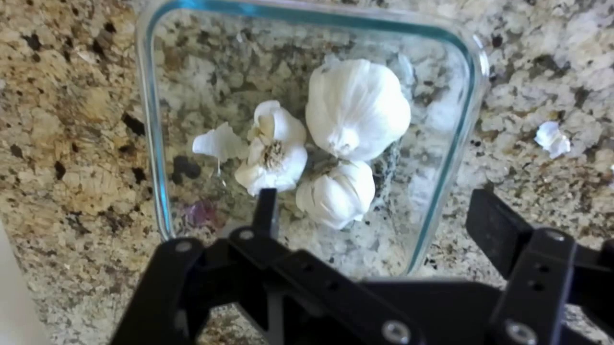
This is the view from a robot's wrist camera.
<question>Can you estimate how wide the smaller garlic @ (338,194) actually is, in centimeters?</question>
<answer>around 5cm</answer>
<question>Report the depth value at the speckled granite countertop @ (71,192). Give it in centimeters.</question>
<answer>around 30cm</answer>
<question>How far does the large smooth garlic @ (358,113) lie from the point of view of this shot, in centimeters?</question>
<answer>around 19cm</answer>
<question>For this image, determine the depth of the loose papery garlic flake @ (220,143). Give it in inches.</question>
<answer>around 10in</answer>
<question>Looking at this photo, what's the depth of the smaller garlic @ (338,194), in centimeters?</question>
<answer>around 22cm</answer>
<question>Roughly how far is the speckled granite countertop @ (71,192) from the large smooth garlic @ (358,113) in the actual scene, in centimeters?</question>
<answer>around 25cm</answer>
